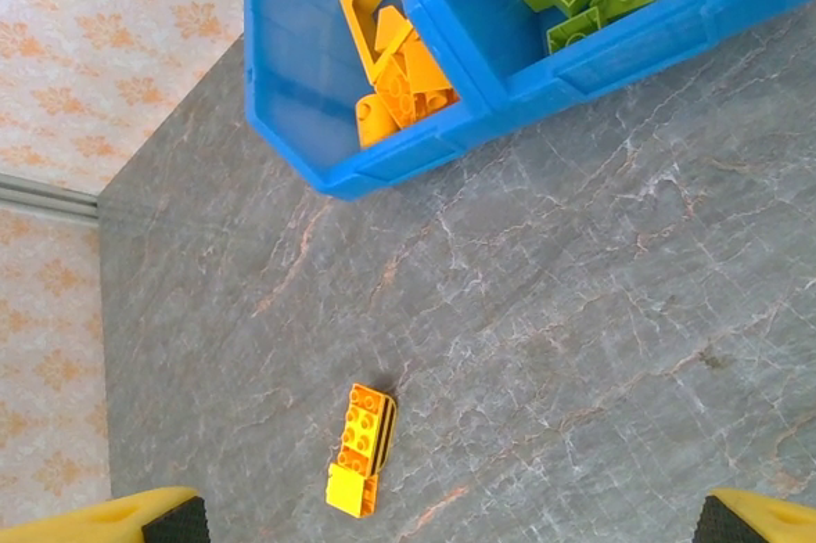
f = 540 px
With x growing to the right, is centre_x minus the lime green lego brick @ (540, 4)'s x greater than zero? Answer: no
Could the gripper sweep through the whole left half of the photo and hit the lime green lego brick @ (540, 4)? Answer: no
